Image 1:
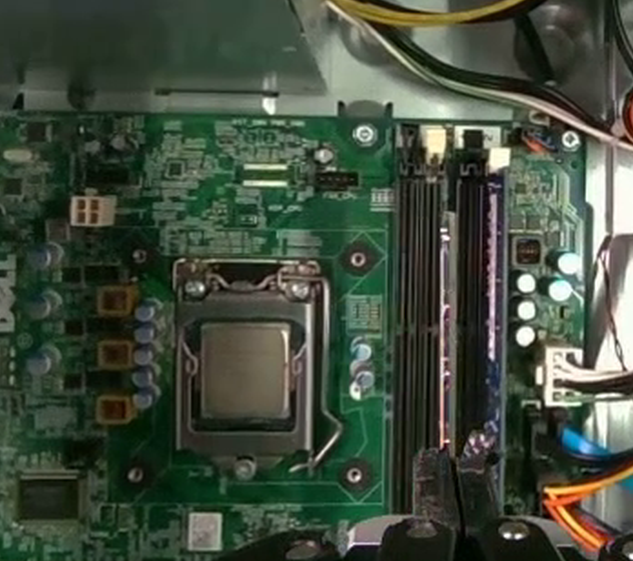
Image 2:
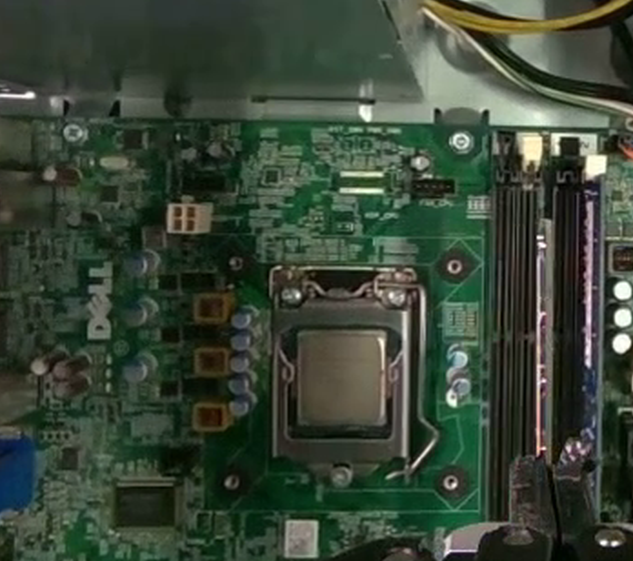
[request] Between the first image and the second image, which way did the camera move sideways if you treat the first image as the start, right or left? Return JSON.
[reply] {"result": "left"}
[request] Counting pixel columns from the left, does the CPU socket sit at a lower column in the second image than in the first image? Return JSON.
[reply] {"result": "no"}
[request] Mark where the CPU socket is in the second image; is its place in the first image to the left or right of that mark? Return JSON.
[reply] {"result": "left"}
